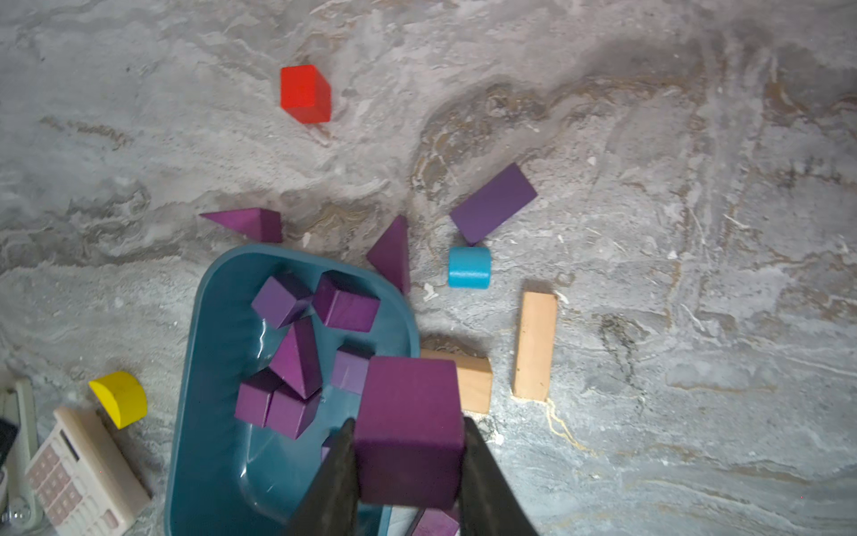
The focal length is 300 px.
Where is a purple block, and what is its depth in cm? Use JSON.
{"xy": [501, 198], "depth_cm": 22.4}
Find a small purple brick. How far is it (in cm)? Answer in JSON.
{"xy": [346, 309], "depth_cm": 23.9}
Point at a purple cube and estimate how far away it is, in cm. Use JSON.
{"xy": [284, 296], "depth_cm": 24.0}
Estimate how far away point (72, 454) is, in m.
0.29
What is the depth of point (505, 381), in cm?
24.0
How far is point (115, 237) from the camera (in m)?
0.31
